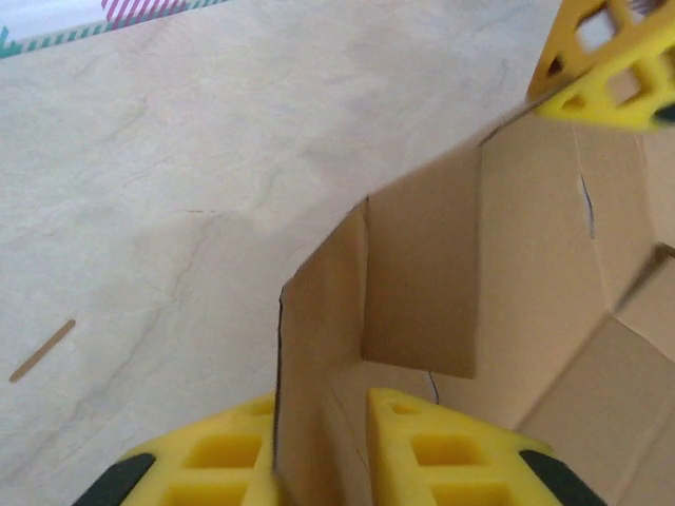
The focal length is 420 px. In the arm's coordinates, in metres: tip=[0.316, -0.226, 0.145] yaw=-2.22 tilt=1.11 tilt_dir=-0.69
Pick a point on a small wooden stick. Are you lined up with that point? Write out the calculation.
Small wooden stick: at (59, 334)
Going straight down, the gripper lands at: (313, 493)
Gap right in the image ≈ -0.142 m
Gap up in the image ≈ 0.074 m
Image right, in the arm's axes = (cos(yaw), sin(yaw)) = (cos(-2.22), sin(-2.22)) = (-0.605, -0.797)
Image up, in the arm's axes = (-sin(yaw), cos(yaw)) = (0.797, -0.605)
Move = gap right × image right + gap up × image up = -0.142 × (-0.605, -0.797) + 0.074 × (0.797, -0.605) = (0.145, 0.068) m
New position = tip + move = (0.316, -0.226) + (0.145, 0.068) = (0.461, -0.158) m
Distance to move = √(0.145² + 0.068²) = 0.160 m
Lined up (within 0.02 m)? 0.160 ≥ 0.02, so no
